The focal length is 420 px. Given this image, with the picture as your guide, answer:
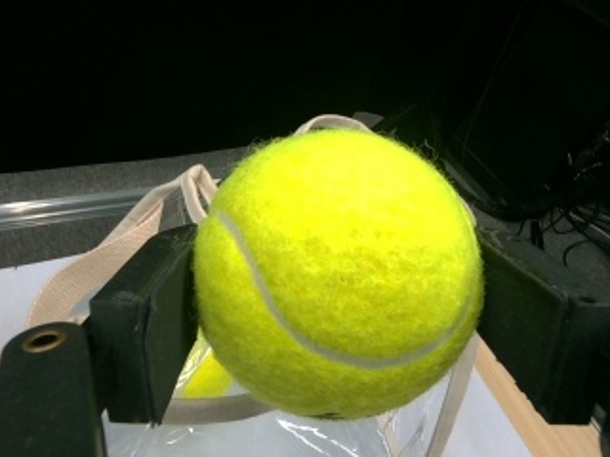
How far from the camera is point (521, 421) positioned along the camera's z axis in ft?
1.253

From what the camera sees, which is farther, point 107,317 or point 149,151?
point 149,151

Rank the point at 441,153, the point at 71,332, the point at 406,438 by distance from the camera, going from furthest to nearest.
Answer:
the point at 441,153 → the point at 406,438 → the point at 71,332

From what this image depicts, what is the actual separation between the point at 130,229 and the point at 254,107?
1.172 m

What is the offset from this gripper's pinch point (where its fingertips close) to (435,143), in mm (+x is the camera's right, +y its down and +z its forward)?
(466, -314, 1395)

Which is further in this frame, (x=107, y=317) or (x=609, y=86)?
(x=609, y=86)

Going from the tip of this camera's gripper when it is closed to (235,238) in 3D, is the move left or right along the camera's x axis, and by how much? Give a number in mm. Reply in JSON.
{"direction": "left", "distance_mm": 20}

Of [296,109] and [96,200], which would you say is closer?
[96,200]

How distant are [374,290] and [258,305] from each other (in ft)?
0.069

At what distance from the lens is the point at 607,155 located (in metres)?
1.615

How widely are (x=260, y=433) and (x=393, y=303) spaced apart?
0.952ft

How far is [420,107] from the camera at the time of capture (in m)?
1.470

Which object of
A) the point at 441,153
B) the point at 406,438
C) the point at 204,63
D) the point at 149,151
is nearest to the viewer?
the point at 406,438

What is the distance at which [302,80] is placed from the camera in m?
1.345

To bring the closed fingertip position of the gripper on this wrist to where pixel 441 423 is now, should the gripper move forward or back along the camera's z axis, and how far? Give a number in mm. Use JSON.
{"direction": "forward", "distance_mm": 153}

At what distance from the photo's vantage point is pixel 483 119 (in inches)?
58.76

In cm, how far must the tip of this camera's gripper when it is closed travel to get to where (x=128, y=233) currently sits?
17.1

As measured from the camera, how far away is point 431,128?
148.5cm

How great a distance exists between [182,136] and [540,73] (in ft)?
3.775

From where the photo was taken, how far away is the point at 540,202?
1539 millimetres

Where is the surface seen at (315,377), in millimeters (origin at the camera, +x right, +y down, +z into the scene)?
(2, 27, 75)

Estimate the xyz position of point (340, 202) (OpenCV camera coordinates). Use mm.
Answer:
(6, -4, 72)

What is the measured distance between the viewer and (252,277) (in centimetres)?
7.5

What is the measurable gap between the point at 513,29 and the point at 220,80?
33.59 inches

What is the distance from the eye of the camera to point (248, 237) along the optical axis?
7.6cm

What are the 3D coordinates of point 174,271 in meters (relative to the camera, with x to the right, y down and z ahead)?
(-0.025, 0.008, 0.079)
